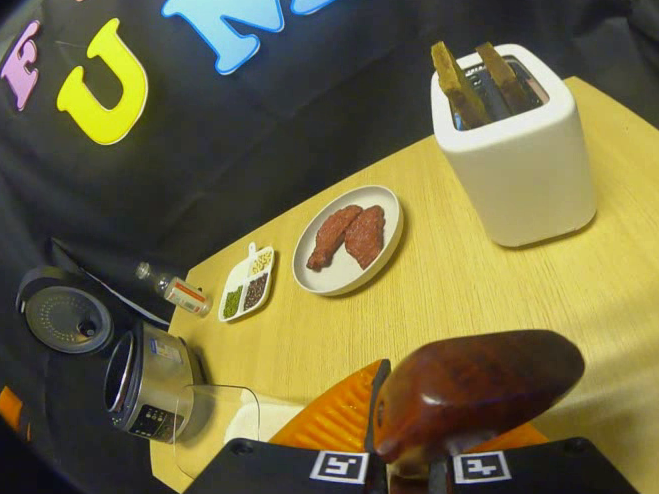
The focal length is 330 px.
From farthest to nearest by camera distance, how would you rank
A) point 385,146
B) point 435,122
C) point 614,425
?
1. point 385,146
2. point 435,122
3. point 614,425

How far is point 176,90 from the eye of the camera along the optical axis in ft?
1.908

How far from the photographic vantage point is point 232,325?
606mm

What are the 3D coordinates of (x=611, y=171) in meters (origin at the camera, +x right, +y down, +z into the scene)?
(0.311, -0.096, 0.248)

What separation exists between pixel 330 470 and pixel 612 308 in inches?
10.51

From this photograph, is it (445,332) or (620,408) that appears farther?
(445,332)

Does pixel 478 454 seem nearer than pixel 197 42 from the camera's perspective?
Yes

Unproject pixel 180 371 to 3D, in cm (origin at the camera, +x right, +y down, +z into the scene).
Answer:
(-28.0, 24.7, 48.9)

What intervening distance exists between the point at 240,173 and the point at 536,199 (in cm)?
66.2

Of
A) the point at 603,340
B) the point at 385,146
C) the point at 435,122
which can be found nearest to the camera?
the point at 603,340

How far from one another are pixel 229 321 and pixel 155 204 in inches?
17.65

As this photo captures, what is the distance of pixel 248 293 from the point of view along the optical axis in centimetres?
60.6

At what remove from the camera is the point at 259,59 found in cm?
53.6

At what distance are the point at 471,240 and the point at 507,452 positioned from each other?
0.317 meters

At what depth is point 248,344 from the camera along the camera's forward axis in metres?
0.532

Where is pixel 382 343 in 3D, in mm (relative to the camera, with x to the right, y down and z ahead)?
(56, 125, 346)

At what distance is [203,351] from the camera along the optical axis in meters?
0.634

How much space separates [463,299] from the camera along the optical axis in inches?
12.08

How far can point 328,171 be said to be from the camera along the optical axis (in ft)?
2.362

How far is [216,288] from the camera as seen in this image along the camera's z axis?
2.476 ft

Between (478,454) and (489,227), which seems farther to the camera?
(489,227)

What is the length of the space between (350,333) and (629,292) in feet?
1.035

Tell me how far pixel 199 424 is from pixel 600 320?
0.607 metres
